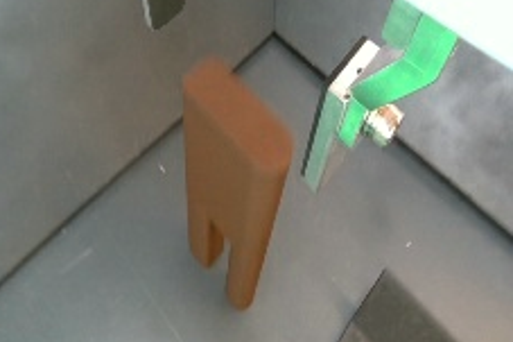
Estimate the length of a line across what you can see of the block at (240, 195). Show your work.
True size ≈ 14.8 cm
Edges: (235, 79), (245, 307)
Size in the image = √((245 - 235)² + (307 - 79)²) = 228 px
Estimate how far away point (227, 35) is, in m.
0.379
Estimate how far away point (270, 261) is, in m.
0.299
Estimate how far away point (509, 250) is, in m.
0.308
